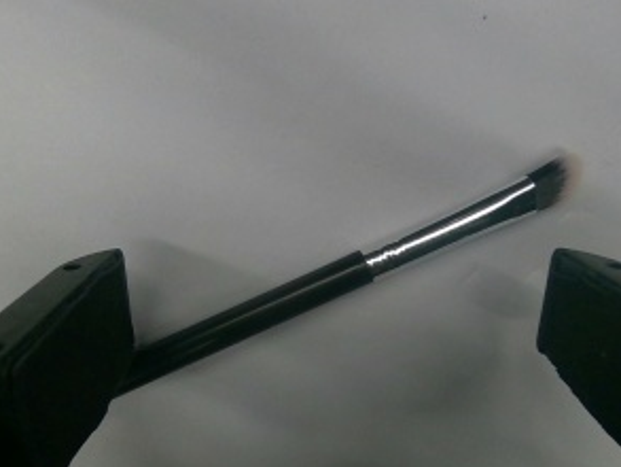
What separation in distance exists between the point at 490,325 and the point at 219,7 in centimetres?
9.8

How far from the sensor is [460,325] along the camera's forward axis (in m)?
0.113

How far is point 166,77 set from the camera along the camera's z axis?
0.102 meters

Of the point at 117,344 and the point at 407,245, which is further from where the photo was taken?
the point at 407,245

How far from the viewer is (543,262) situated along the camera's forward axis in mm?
114

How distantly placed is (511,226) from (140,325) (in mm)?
90

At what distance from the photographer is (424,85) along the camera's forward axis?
4.30 inches

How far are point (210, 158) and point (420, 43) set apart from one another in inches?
2.19

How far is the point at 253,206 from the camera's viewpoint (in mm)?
106

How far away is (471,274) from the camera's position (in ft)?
0.369

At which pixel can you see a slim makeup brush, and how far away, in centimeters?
(435,230), 11.0 centimeters

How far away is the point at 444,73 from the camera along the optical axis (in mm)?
110

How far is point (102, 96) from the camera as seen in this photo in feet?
0.330

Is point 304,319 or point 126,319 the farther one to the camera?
point 304,319

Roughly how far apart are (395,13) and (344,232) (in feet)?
0.171

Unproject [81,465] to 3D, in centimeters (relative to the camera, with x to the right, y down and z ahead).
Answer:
(-5.2, 5.3, 10.2)

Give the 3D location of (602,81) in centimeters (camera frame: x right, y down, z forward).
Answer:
(7.1, -3.7, 11.5)
